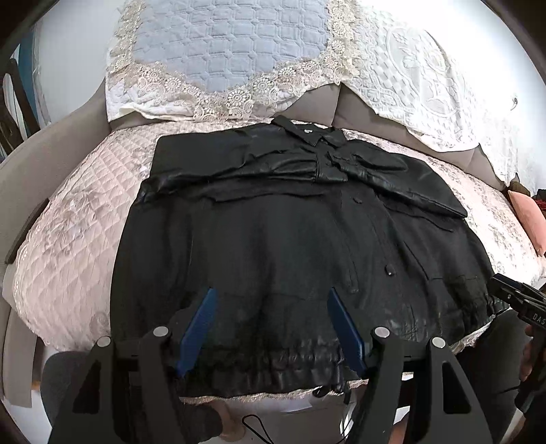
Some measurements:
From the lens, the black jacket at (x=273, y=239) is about 0.205 m away.
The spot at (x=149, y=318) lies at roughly 0.146 m from the camera.
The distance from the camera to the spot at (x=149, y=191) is 0.233 m.
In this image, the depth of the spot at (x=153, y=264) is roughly 0.178 m.
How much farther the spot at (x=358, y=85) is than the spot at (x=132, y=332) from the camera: 0.335 m.
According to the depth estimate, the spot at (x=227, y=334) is 0.145 m from the camera.
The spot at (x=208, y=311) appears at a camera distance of 0.100 m.
